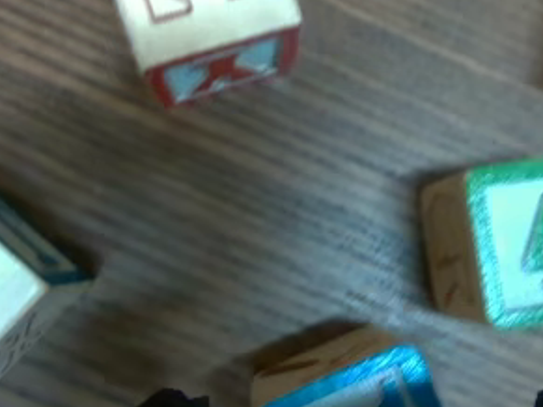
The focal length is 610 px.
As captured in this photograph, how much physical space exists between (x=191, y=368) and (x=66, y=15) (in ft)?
0.267

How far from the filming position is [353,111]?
138mm

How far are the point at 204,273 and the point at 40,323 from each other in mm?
33

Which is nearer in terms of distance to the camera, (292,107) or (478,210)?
(478,210)

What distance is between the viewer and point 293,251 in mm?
135

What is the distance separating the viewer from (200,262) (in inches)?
5.29

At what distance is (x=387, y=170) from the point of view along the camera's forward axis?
0.449 feet

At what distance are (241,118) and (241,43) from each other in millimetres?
29

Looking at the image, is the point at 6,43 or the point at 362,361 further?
the point at 6,43

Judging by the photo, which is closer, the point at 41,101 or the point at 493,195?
the point at 493,195

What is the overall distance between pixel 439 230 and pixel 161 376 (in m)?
0.066

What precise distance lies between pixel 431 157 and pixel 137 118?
66mm

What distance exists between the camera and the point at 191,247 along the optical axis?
0.135m

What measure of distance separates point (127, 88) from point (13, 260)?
5.0cm

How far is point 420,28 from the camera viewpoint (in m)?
0.140

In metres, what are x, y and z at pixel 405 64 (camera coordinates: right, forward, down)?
(0.032, 0.139, -0.032)

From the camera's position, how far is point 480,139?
5.43 inches

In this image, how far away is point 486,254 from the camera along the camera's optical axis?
0.343 feet

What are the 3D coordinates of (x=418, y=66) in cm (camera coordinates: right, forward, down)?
(3.5, 13.9, -3.2)

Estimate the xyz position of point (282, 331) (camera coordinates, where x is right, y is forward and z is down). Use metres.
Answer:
(0.003, 0.133, 0.028)

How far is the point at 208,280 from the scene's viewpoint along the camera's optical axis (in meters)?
0.134
